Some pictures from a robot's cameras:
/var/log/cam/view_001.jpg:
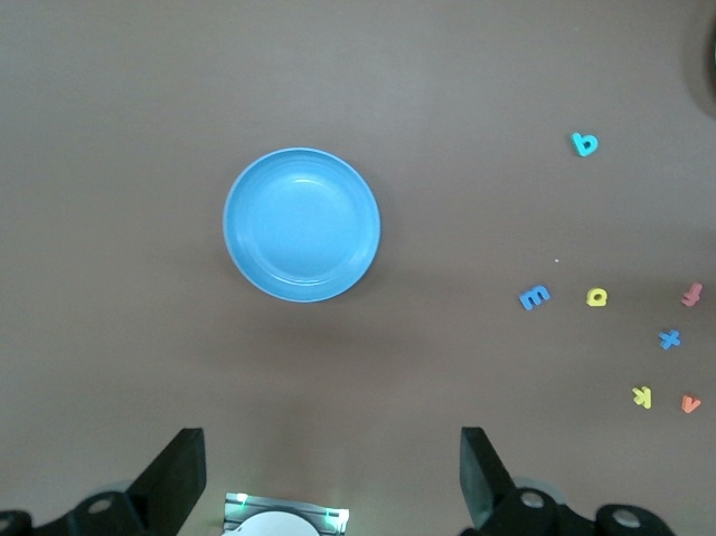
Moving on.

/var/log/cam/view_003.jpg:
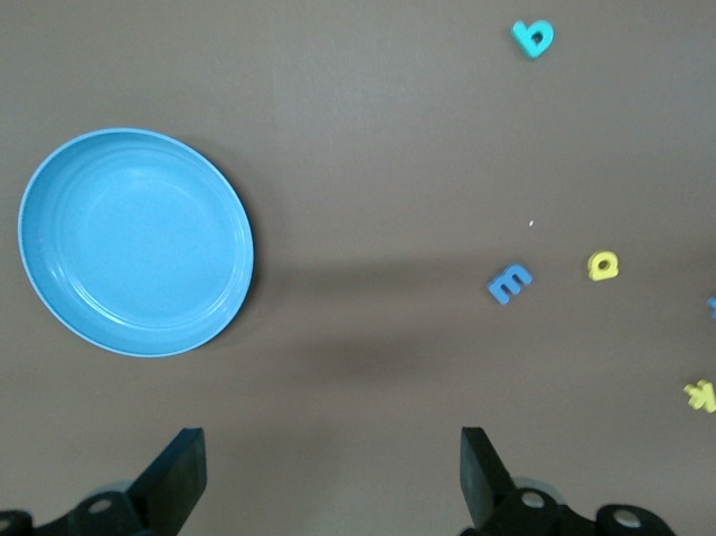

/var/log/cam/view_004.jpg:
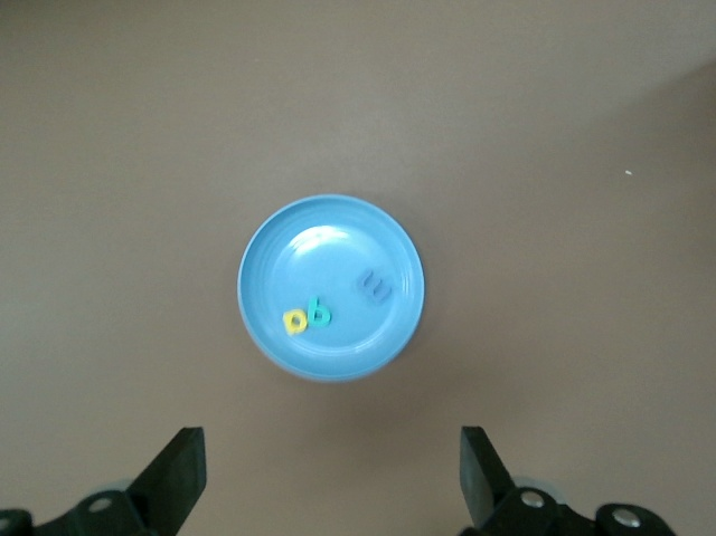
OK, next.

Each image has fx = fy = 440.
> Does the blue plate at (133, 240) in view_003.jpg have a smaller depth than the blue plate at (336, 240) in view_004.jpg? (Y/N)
Y.
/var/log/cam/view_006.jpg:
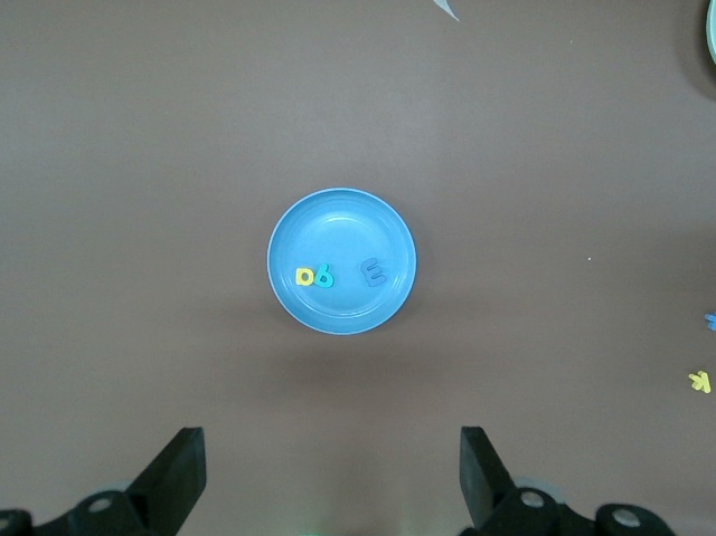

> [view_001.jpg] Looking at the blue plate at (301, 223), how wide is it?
Around 19.9 cm.
